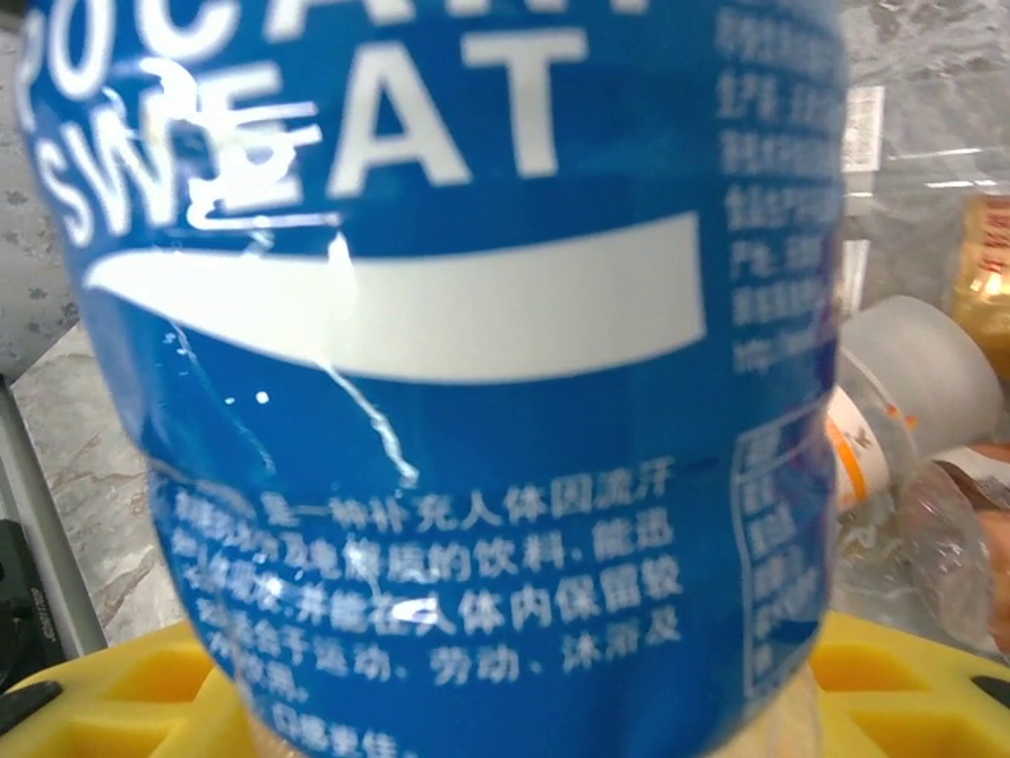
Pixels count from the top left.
From the camera's view, the white cap at pixel [920, 359] is on which side of the blue-labelled bottle at pixel [453, 283]: right or left?
Right.
Would moving the blue-labelled bottle at pixel [453, 283] a bit to the right, as the camera sees it, bring it sideways closer to the white cap at pixel [920, 359]?
Yes.
